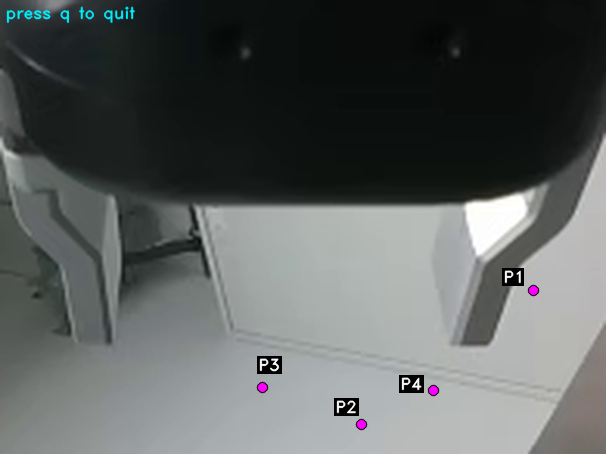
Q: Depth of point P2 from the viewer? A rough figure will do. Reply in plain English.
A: I'd estimate 1.7 metres.
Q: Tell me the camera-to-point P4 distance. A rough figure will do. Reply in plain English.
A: Somewhere near 1.8 metres.
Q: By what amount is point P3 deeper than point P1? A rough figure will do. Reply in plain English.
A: Roughly 0.3 metres.
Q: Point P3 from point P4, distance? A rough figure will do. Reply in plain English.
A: About 0.3 metres apart.
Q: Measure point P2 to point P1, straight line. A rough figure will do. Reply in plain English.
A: Just about 0.4 metres.
